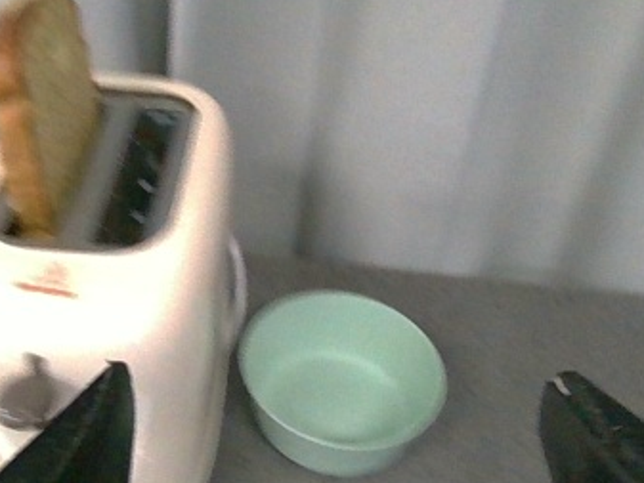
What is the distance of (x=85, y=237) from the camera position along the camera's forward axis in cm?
34.3

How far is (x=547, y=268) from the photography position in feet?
2.042

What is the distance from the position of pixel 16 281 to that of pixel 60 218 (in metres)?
0.059

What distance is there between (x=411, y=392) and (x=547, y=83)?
226mm

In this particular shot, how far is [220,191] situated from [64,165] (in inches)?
3.13

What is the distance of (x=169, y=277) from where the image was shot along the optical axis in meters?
0.321

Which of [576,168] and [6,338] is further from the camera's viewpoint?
[576,168]

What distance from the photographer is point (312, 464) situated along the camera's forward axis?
1.431 feet

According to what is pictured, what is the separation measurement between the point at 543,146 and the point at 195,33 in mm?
257

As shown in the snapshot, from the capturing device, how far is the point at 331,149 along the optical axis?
1.816 feet

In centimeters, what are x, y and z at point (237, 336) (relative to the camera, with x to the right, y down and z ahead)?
(-5.9, 6.6, 52.6)

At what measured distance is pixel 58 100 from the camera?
1.203 ft

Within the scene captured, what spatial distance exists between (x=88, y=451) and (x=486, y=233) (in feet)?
1.778

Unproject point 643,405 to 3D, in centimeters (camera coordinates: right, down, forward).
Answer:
(21.8, 11.2, 53.6)

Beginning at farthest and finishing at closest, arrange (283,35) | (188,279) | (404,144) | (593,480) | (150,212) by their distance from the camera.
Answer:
(404,144) > (283,35) > (150,212) > (188,279) > (593,480)

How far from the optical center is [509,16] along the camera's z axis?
46.6 centimetres

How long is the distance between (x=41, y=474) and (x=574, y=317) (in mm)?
573

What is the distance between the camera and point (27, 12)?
0.335m

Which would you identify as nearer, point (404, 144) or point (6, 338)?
point (6, 338)

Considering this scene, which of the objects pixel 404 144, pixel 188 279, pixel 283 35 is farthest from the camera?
pixel 404 144

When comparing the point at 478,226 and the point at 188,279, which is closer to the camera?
the point at 188,279

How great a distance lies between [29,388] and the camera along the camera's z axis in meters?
0.290

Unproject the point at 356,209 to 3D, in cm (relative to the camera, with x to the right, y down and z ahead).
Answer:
(2.5, -2.5, 57.9)
